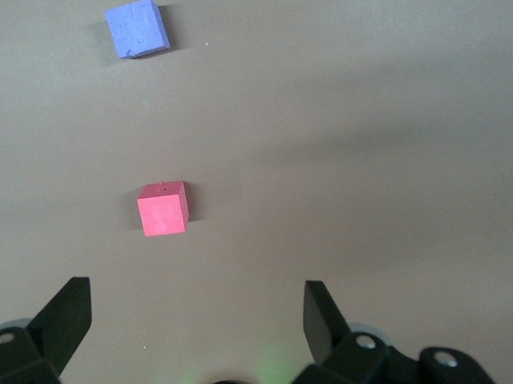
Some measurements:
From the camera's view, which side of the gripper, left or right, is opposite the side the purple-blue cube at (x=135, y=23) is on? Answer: right
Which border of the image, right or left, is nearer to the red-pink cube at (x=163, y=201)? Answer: left
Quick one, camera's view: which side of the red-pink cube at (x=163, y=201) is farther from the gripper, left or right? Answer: left
